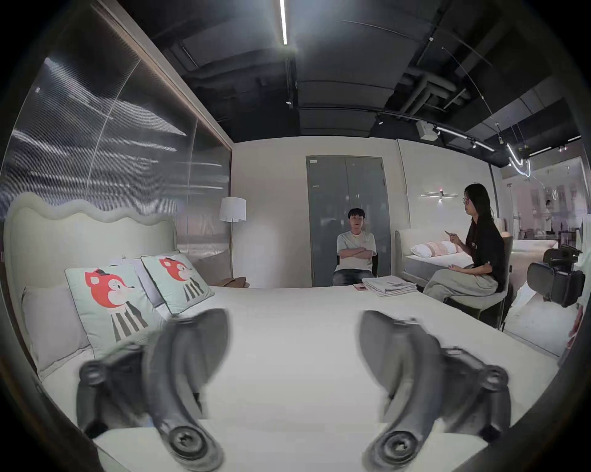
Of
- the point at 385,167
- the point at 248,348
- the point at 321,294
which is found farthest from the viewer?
the point at 385,167

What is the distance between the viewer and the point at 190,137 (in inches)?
65.62

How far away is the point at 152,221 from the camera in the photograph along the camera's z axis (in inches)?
45.53

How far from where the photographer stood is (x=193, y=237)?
182.2 cm

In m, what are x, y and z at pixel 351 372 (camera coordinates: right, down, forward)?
(0.161, 0.398, 0.389)

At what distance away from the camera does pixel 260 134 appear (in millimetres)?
2947

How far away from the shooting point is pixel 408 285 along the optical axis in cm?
97.8

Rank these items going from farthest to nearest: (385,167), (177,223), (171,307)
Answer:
(385,167) → (177,223) → (171,307)

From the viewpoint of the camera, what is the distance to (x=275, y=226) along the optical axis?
2909 mm

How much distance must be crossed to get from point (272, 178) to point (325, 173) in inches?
36.37

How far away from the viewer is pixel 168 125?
1233 millimetres

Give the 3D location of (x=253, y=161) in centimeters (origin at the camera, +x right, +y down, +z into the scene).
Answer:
(-78.1, -136.7, 295.1)

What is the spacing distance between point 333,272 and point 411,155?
279.3cm

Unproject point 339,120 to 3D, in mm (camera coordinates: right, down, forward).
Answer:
(717, -1902, 2413)

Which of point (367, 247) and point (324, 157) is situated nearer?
point (367, 247)

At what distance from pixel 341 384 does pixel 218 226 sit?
2552 millimetres

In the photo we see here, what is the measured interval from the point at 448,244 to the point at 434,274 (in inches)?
77.46

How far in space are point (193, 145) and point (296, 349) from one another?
92.35 inches

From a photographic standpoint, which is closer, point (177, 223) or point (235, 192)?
point (177, 223)

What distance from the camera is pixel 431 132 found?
258.8 cm

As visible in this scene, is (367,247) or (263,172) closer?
(367,247)

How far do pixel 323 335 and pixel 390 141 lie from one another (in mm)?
3633

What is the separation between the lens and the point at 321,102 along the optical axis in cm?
200.1
